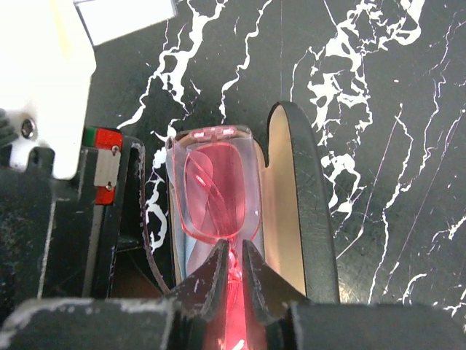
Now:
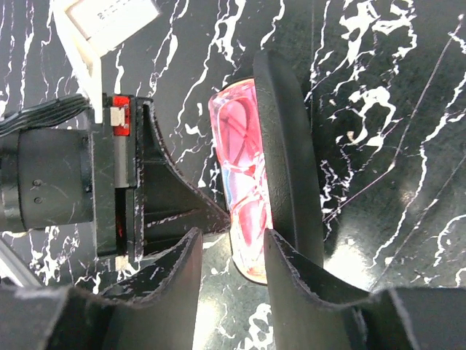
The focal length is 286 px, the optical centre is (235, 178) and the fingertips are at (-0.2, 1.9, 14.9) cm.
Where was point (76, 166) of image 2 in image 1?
out of view
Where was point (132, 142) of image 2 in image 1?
[115, 218]
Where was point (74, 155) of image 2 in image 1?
out of view
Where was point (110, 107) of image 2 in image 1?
[97, 150]
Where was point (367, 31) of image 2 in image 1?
[332, 101]
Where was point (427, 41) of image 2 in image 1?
[380, 119]
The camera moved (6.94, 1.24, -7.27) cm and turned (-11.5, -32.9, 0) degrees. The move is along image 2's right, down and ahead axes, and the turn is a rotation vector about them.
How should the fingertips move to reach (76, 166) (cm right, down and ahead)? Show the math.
In image 1: out of view, so can't triangulate
Estimated depth ≈ 14.9 cm
Right of the camera = (x - centre x) × depth / focal length = (76 - 235) × 14.9 / 286 = -8.3 cm
Down from the camera = (y - centre y) × depth / focal length = (166 - 178) × 14.9 / 286 = -0.6 cm
From the fingertips = (right, down, depth) - fingertips = (-8.3, -0.6, 14.9) - (-0.2, 1.9, 14.9) = (-8.1, -2.5, 0.0) cm
Would closing now pinch that exact spot? no
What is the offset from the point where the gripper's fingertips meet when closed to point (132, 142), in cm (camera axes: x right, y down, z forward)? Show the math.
In image 1: (115, 218)
Lens distortion: small
Without the rotation = (115, 218) rotated by (11.5, 32.9, 0) degrees = (287, 158)
Parallax in x = 287 - 132 = 155 px
Pixels from centre = 287 - 235 = 52 px
Depth = (focal length × move right - pixels from centre × move ahead) / parallax = (286 × 6.94 - 52 × (-7.27)) / 155 = (1984.84 - (-378.04)) / 155 = 2362.88 / 155 = 15.2 cm
Right of the camera = (x - centre x) × depth / focal length = (132 - 235) × 15.2 / 286 = -5.5 cm
Down from the camera = (y - centre y) × depth / focal length = (142 - 178) × 15.2 / 286 = -1.9 cm
From the fingertips = (right, down, depth) - fingertips = (-5.5, -1.9, 15.2) - (-0.2, 1.9, 14.9) = (-5.3, -3.8, 0.3) cm
Would closing now pinch that exact spot? no
